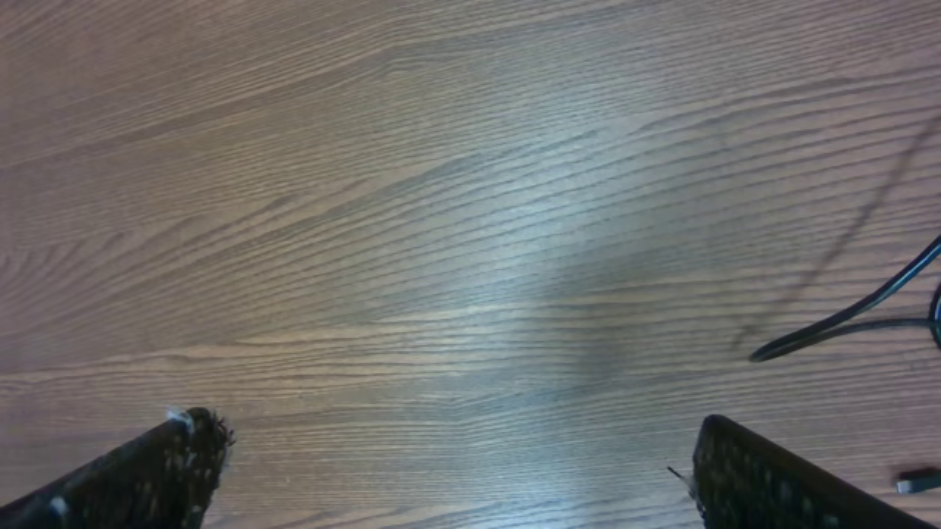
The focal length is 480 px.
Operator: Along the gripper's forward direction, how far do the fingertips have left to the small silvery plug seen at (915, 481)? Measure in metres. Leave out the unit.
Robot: 0.162
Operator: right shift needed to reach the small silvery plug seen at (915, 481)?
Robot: yes
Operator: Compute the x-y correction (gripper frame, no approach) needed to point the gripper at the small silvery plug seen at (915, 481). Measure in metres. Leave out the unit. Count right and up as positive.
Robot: [0.304, -0.199]
